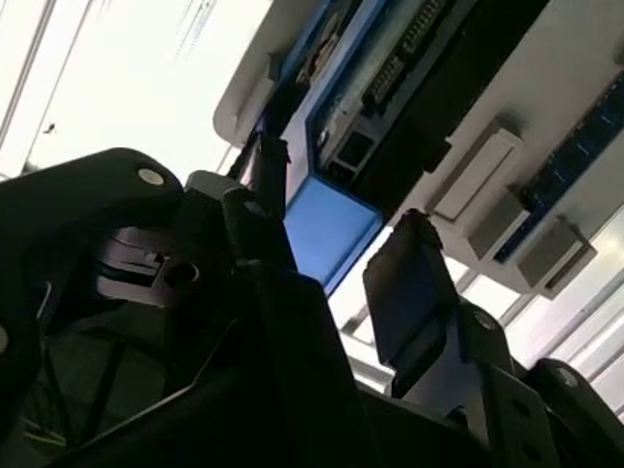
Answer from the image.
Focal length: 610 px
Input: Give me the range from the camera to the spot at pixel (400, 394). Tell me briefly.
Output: Roughly 12.2 centimeters.
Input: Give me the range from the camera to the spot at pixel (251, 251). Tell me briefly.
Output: Roughly 10.1 centimeters.
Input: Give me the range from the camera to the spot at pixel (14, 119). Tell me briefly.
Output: Roughly 29.4 centimeters.
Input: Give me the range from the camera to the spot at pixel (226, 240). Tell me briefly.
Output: Roughly 10.6 centimeters.
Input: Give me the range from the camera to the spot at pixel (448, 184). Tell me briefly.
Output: Roughly 30.6 centimeters.
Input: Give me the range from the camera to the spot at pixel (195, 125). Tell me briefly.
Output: Roughly 30.0 centimeters.
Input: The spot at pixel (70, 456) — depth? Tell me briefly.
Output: Estimated at 6.3 centimeters.
